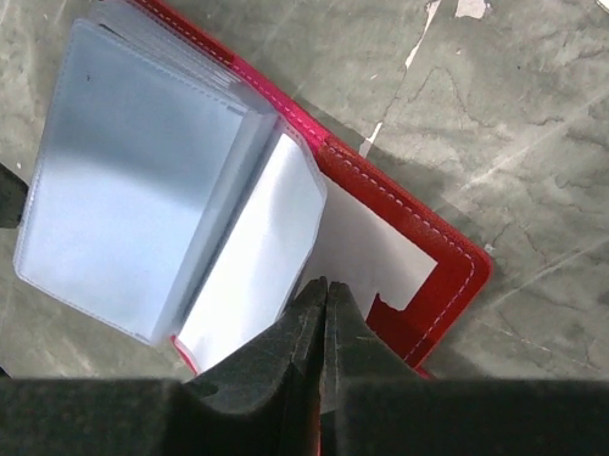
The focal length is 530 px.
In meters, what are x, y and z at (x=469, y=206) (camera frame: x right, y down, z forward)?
(0.043, -0.006, 0.135)

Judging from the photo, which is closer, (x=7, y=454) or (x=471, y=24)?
(x=7, y=454)

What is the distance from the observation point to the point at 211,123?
150 millimetres

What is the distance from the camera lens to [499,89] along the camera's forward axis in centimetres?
12.5

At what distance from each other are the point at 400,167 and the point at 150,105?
2.84 inches

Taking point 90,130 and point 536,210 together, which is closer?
point 536,210

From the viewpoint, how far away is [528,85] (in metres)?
0.121

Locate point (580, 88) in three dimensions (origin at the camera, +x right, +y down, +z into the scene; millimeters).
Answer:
(63, -32, 115)

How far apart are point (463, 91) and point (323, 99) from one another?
0.136 ft

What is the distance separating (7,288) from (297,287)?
18.5cm

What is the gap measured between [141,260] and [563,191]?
4.99 inches

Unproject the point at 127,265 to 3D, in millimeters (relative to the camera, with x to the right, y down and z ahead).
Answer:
(-57, 12, 176)

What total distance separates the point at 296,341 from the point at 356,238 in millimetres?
58

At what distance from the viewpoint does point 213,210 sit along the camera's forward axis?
16.1 cm

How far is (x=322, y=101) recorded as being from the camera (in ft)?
0.504

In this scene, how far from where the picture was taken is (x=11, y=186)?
0.176 meters

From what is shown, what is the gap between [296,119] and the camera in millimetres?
157

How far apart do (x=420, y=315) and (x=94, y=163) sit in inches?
4.18

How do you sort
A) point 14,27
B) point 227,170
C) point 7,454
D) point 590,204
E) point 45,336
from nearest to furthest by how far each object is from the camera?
point 7,454 → point 590,204 → point 227,170 → point 14,27 → point 45,336

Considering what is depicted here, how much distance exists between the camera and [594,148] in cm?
11.6

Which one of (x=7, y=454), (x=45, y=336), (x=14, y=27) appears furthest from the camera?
(x=45, y=336)

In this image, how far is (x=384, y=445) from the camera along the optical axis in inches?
1.20

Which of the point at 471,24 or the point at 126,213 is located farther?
the point at 126,213
